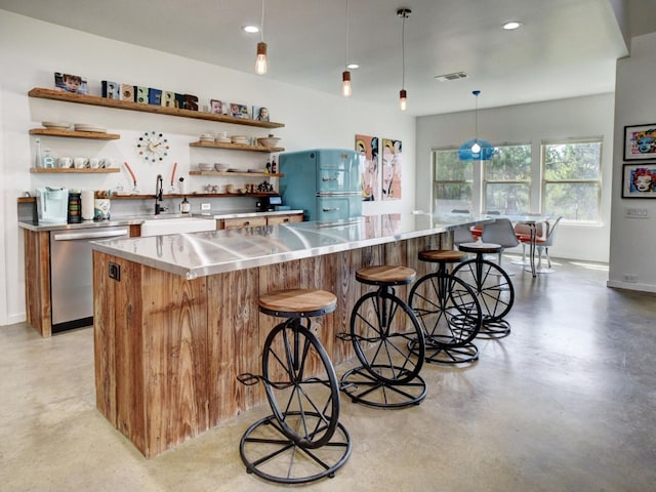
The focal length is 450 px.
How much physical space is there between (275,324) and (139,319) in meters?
0.84

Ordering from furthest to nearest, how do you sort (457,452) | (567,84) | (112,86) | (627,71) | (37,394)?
(567,84), (627,71), (112,86), (37,394), (457,452)

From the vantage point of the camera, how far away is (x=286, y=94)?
6.43 m

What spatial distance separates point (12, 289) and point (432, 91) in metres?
5.95

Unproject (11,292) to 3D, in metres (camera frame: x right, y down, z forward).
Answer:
(-2.87, 0.42, 4.10)

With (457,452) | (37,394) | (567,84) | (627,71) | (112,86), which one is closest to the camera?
(457,452)

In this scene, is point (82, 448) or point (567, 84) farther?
point (567, 84)

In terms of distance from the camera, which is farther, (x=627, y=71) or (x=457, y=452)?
(x=627, y=71)

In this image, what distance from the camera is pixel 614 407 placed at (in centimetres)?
254

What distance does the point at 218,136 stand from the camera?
17.7ft

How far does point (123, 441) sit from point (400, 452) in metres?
1.34

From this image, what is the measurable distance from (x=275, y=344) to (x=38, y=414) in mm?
1325

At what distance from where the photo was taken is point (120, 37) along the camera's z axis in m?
4.51

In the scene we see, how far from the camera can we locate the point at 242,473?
1.95m

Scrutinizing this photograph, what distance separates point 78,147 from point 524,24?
4.37m

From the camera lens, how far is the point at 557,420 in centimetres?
238

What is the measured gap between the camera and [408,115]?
29.8 feet

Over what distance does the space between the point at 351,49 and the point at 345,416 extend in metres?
3.86

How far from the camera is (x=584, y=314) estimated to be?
442 cm

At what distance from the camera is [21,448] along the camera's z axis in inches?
84.2

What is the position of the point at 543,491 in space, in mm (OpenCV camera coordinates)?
(876, 997, 1833)

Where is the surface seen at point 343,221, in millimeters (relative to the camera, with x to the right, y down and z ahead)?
(131, -198, 3713)
